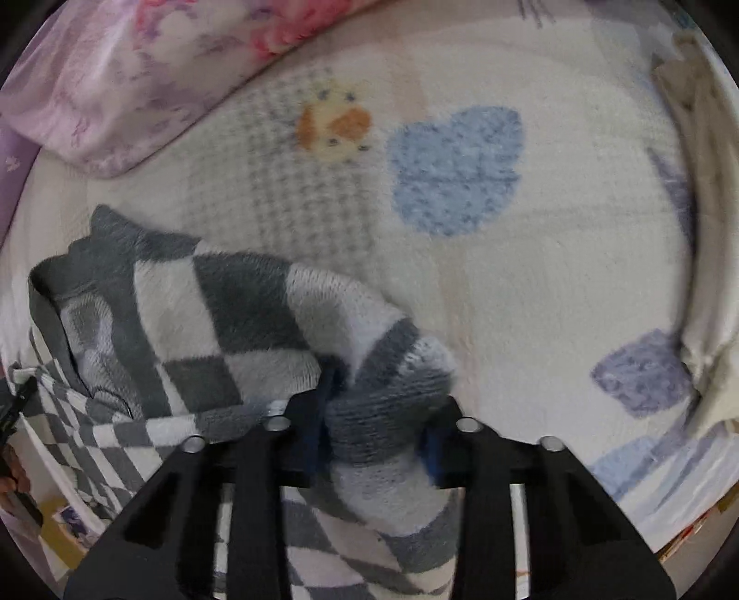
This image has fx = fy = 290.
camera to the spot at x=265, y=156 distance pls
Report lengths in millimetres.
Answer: 110 millimetres.
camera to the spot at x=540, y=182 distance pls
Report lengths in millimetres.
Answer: 98 millimetres.
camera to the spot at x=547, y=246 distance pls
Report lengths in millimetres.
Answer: 102 millimetres.
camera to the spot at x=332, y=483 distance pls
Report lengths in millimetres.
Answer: 95 millimetres.
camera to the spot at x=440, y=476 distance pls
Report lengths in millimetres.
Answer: 63 millimetres.
